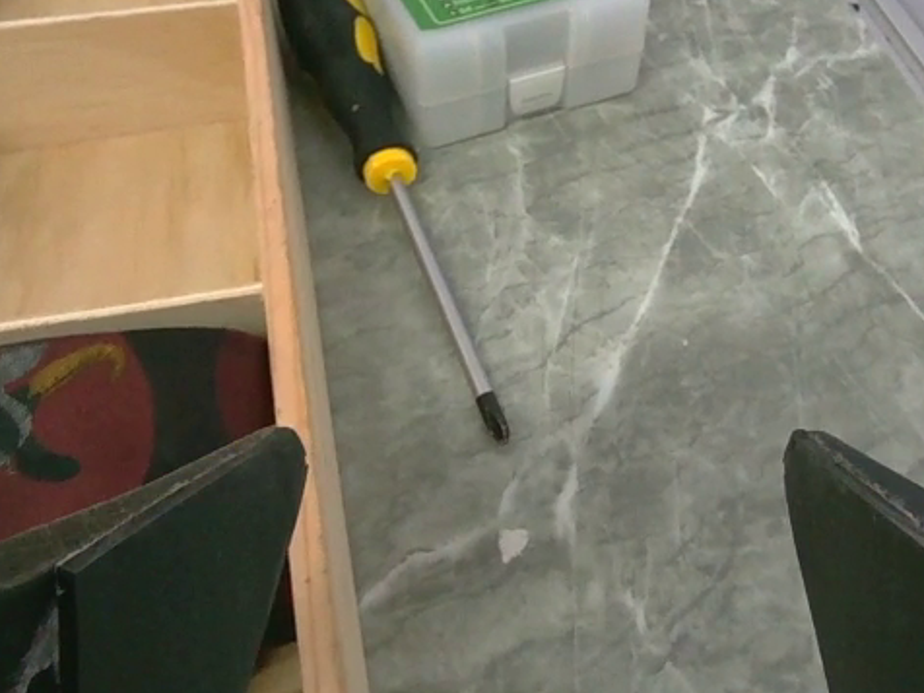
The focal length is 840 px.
The gap between the jaw tips and the wooden tray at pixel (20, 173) is about 0.23 m.
The gap between the jaw tips and the screwdriver is about 0.20 m.
